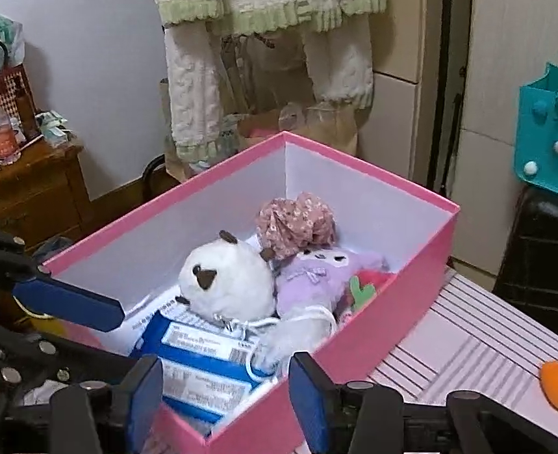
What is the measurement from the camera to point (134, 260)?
0.41m

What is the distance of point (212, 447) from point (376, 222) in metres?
0.29

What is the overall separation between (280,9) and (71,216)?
0.72 m

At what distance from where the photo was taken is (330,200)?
497 millimetres

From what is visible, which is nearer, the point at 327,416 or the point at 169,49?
the point at 327,416

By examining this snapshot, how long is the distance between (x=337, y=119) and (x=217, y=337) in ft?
3.12

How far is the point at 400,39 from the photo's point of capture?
1195mm

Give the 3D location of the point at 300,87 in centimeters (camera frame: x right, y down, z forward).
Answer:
(7.1, -42.6, 144.7)

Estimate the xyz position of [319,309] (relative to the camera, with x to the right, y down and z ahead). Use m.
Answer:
(0.032, 0.063, 0.366)

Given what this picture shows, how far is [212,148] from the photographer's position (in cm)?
111.5

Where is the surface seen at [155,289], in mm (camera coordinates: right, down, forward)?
(-116, 59, 446)

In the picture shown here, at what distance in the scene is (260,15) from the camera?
93.6 centimetres

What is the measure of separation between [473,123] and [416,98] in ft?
0.79

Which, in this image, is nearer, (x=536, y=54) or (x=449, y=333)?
(x=449, y=333)

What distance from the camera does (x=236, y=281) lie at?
1.311 feet

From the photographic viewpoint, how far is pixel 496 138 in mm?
1033

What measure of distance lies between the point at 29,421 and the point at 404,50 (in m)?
1.29

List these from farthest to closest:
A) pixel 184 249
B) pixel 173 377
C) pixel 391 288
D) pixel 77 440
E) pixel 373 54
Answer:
pixel 373 54 → pixel 184 249 → pixel 173 377 → pixel 391 288 → pixel 77 440

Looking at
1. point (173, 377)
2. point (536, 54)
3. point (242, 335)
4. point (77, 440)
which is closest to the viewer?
point (77, 440)

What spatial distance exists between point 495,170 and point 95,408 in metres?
1.14

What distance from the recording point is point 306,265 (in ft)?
1.44

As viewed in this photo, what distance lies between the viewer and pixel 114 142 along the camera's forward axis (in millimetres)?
1582

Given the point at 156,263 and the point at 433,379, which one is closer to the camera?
the point at 433,379
